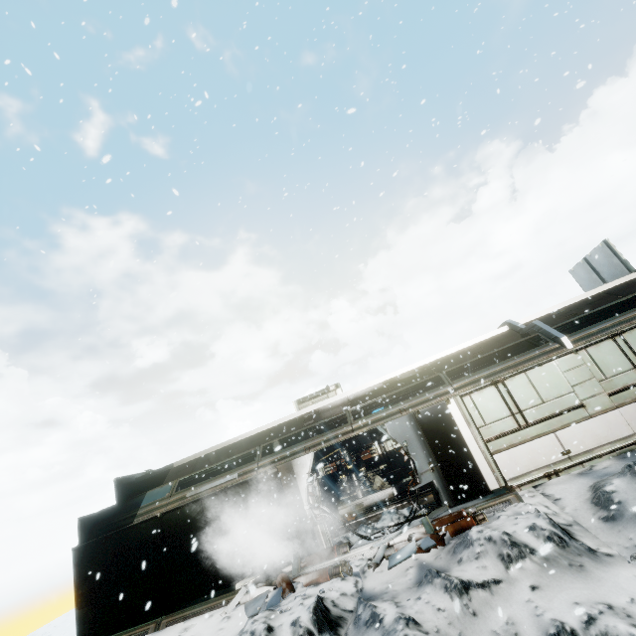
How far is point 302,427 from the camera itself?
1279 centimetres

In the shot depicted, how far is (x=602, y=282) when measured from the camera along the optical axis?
16.9m

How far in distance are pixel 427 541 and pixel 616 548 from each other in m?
3.48

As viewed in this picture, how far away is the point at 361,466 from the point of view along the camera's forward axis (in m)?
16.1

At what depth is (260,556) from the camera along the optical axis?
980 centimetres

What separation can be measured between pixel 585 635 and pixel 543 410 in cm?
597

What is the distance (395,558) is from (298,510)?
10.7ft

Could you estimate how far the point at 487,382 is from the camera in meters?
10.1

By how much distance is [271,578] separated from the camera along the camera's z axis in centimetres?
902

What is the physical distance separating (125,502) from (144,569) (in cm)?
290

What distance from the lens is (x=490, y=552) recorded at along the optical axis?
19.6ft

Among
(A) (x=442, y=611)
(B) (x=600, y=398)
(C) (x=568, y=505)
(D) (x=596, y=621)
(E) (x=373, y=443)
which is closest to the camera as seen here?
(D) (x=596, y=621)

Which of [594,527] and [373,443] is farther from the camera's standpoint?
[373,443]

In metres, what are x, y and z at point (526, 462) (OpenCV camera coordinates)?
(5.88, 4.08, 8.98)

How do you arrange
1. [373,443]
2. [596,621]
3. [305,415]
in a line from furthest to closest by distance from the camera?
[373,443]
[305,415]
[596,621]

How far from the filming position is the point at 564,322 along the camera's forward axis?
1086 centimetres

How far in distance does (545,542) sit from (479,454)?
3610 millimetres

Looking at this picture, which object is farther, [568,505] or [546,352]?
[546,352]

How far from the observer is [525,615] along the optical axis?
4.86m

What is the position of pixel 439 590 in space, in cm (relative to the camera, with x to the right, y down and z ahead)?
(215, 483, 563)

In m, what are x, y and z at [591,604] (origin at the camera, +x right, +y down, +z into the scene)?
(4.01, 4.19, 4.65)

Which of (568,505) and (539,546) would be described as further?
(568,505)

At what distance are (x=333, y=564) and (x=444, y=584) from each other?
4.07m
